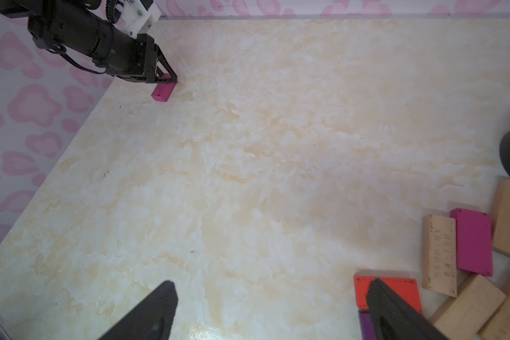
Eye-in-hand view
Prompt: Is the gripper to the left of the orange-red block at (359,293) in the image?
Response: yes

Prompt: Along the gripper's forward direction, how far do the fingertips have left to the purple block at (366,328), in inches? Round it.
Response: 2

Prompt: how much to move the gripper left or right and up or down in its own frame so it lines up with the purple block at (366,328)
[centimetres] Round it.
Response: right by 10 and down by 14

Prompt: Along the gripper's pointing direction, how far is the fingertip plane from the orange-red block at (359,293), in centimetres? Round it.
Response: 8

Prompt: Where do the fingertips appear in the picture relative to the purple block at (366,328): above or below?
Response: above

